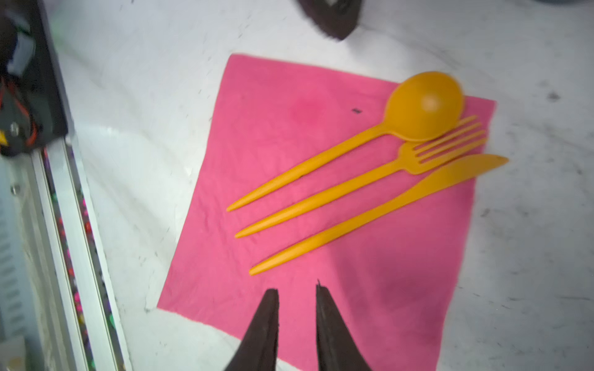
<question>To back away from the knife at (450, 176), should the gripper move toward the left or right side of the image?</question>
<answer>Left.</answer>
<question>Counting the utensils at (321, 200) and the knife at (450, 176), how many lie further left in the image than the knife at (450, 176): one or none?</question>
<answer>One.</answer>
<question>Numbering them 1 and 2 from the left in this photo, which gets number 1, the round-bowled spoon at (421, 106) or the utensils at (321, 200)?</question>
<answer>The utensils.</answer>
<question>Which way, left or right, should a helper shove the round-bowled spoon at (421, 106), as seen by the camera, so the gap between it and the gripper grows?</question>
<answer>Right.</answer>
